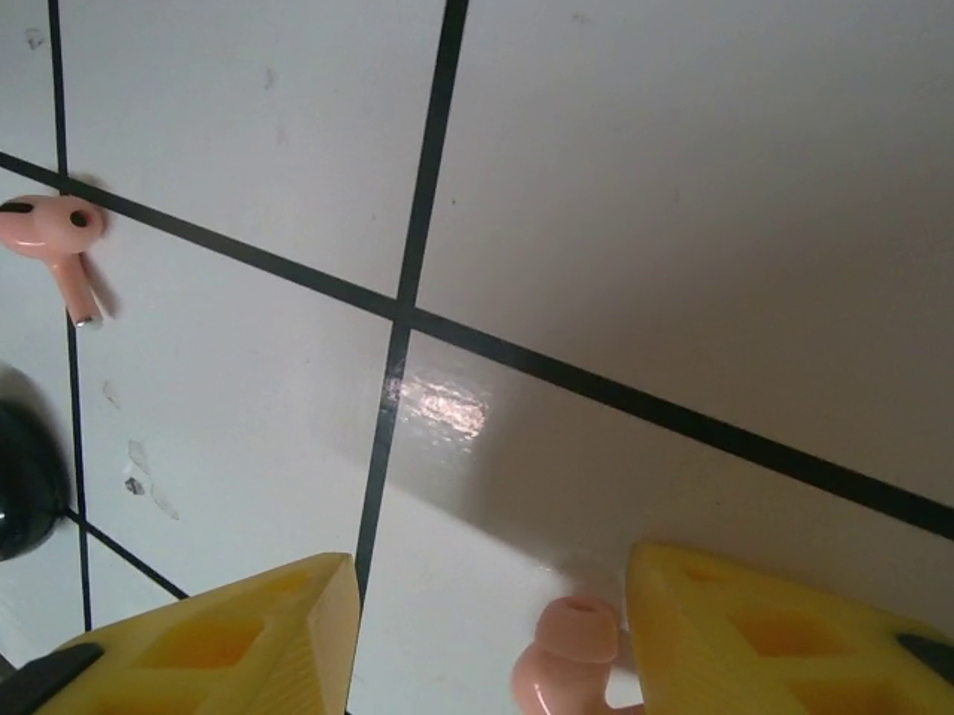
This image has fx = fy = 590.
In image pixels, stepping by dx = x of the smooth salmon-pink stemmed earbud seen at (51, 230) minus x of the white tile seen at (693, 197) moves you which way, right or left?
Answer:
left
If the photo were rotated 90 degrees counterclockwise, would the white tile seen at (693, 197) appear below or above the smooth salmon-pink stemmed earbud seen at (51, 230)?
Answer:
above
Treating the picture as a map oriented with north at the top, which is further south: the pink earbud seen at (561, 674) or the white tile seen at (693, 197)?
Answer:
the pink earbud
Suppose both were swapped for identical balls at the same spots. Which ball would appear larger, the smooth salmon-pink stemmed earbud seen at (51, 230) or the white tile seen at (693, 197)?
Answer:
the white tile
